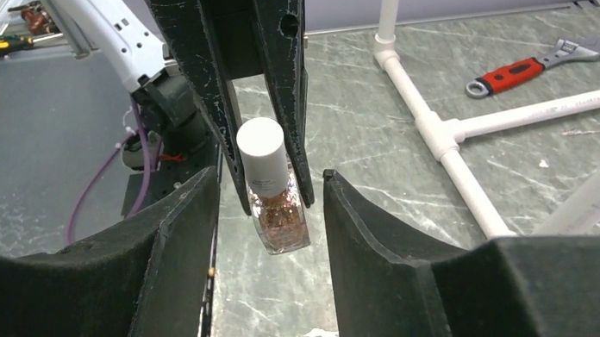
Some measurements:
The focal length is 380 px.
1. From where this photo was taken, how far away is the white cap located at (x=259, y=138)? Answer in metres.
around 0.123 m
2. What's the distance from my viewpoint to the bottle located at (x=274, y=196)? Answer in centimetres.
around 14.4 cm
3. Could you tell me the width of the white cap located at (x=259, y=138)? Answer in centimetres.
around 1.5 cm
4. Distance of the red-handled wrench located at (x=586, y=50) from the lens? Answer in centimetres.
around 59.5 cm
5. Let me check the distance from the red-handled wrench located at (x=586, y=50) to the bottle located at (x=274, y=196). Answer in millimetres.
around 685 mm
